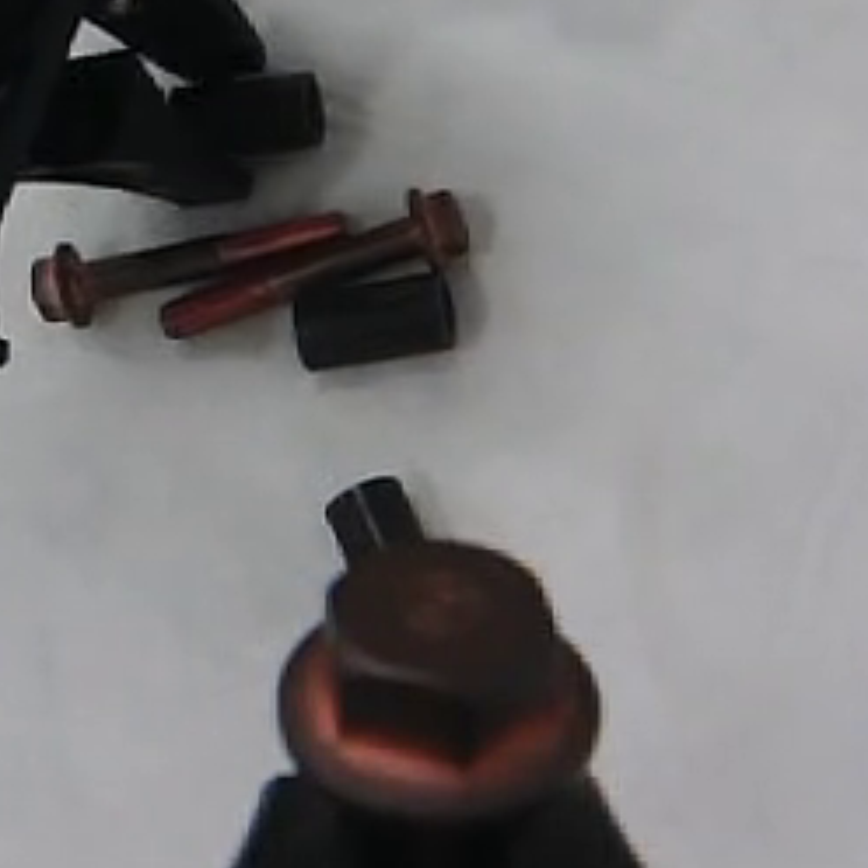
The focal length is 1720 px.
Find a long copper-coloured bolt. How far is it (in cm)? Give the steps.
Location: (428, 232)
Edge pixels: (173, 302), (463, 219)
Size in the image = sqrt((463 - 173)^2 + (302 - 219)^2) = 302 px
Physical size: about 6.8 cm
Distance = focal length * physical size / size in the image = 1720 * 6.8 / 302 = 38.7 cm
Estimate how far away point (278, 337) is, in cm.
38.8
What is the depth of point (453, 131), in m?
0.392
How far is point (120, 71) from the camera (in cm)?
35.1
